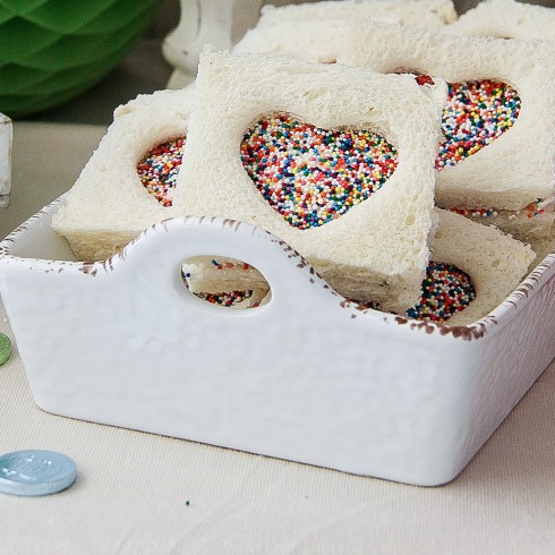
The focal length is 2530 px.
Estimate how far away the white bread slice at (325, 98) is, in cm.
97.2
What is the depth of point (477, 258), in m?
0.986
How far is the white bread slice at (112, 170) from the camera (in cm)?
100.0
